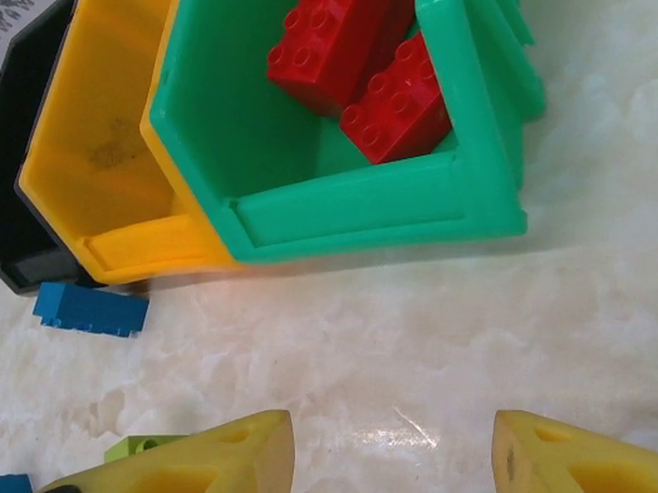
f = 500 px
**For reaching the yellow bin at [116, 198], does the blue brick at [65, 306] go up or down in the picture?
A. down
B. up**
B

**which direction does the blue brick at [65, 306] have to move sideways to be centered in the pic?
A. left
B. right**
B

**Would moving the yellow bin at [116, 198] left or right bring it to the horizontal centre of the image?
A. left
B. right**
B

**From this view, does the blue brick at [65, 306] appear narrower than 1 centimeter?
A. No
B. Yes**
A

